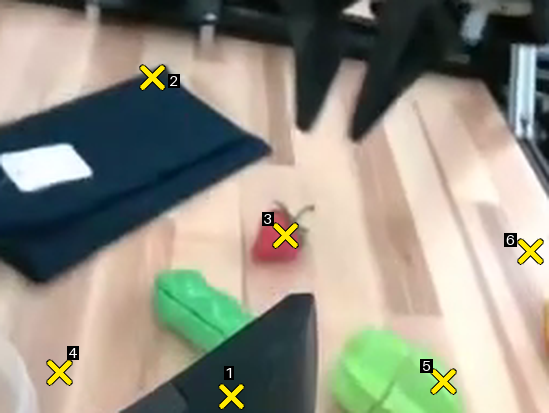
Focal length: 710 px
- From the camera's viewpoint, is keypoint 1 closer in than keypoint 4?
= yes
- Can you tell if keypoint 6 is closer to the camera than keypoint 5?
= no
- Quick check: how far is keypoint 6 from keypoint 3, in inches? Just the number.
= 8
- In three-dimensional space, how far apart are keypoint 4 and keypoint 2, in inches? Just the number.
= 12
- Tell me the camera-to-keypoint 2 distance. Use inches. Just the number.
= 24
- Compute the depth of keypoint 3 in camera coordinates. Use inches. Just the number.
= 18
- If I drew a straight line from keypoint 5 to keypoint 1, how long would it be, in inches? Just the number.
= 13
